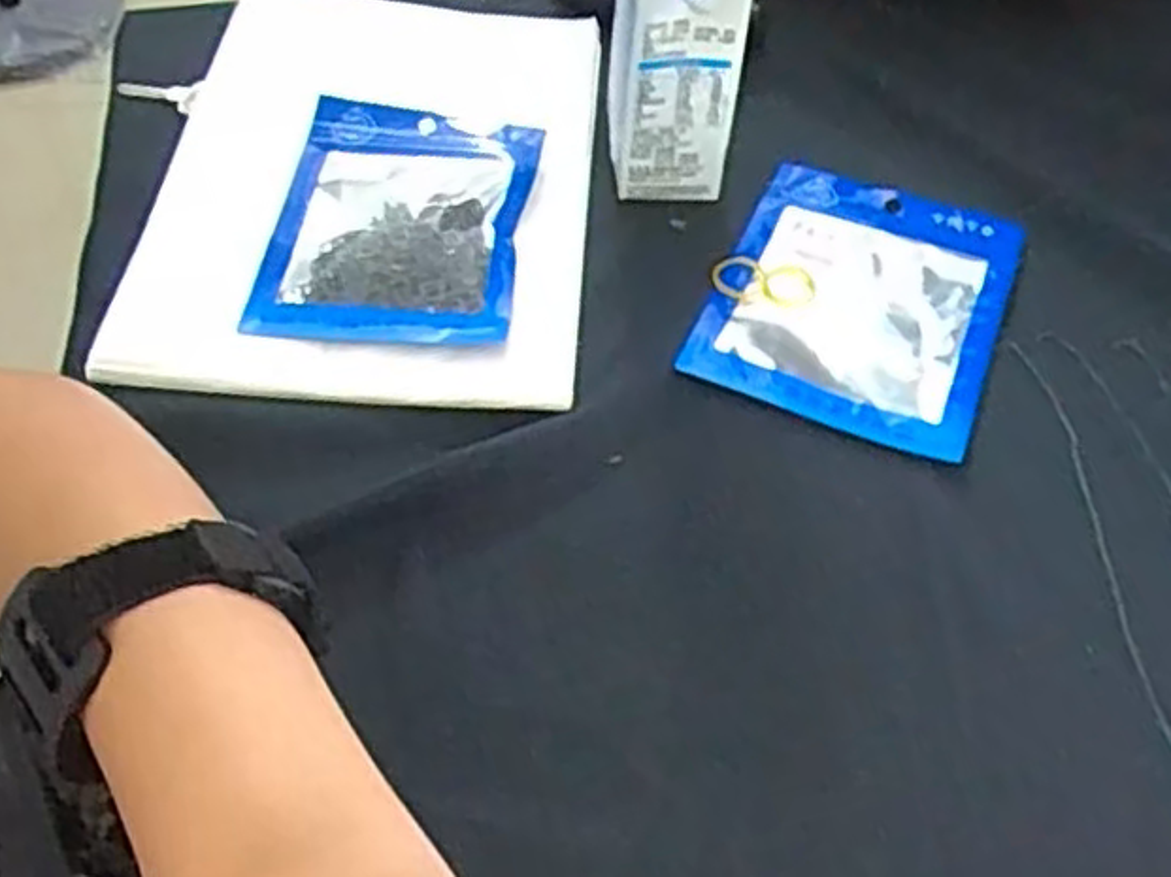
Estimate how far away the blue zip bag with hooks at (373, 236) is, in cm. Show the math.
Edge pixels: (261, 258), (513, 297)
Actual size ~ 10.2 cm
Size in the image = sqrt((513 - 261)**2 + (297 - 258)**2) = 255 px
Focal length ~ 1180 px
Distance from the camera = focal length * actual size / size in the image = 1180 * 10.2 / 255 = 47.2 cm
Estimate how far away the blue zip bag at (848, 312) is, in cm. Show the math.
Edge pixels: (712, 269), (993, 350)
Actual size ~ 11.0 cm
Size in the image = sqrt((993 - 712)**2 + (350 - 269)**2) = 292 px
Distance from the camera = focal length * actual size / size in the image = 1180 * 11.0 / 292 = 44.5 cm
